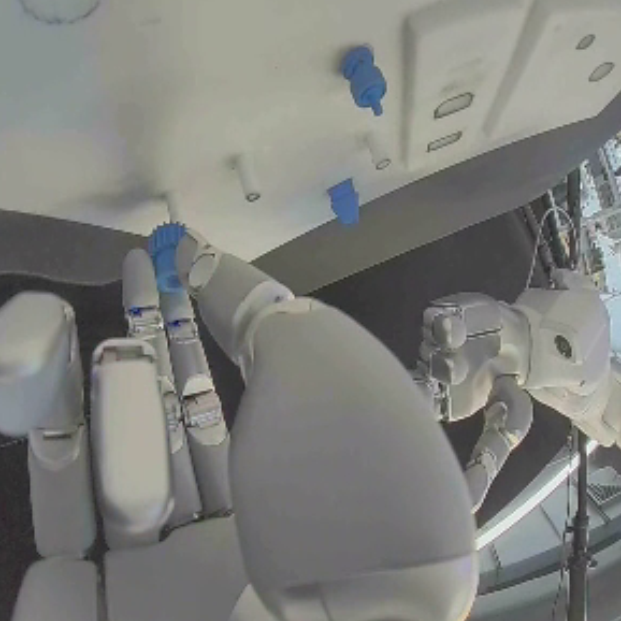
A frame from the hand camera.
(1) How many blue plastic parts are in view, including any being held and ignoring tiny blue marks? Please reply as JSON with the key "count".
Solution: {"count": 3}
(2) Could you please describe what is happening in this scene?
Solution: A pale grey robotic hand in the foreground is pinching a ribbed blue part near a thin peg on a light-coloured surface. Other blue parts and short pegs can be seen on that surface, and another robotic hand is visible off to the side.
(3) Find the distance between the point at (89, 220) and the camera. Measure in m. Answer in a sentence.
Solution: The range from the camera to the point at (89, 220) is 0.118 meters.
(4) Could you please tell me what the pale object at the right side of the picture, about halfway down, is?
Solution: It is a robotic hand with its fingers curled.
